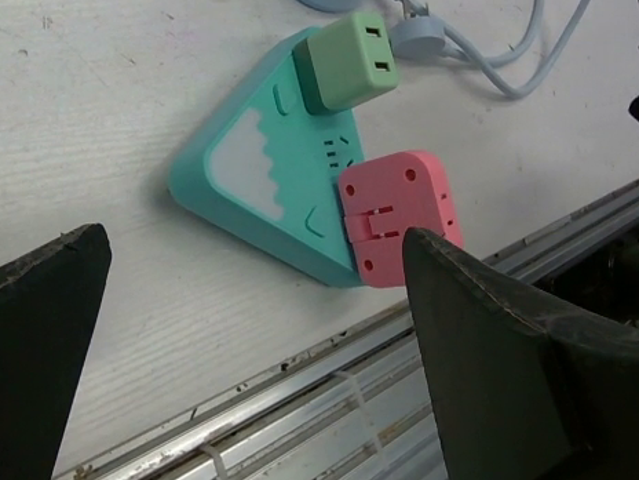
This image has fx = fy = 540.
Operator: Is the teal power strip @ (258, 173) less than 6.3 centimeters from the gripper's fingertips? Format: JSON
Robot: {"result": false}
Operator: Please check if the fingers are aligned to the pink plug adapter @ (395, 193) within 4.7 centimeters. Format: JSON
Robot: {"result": false}
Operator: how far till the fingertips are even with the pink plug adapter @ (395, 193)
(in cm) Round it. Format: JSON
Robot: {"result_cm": 8}
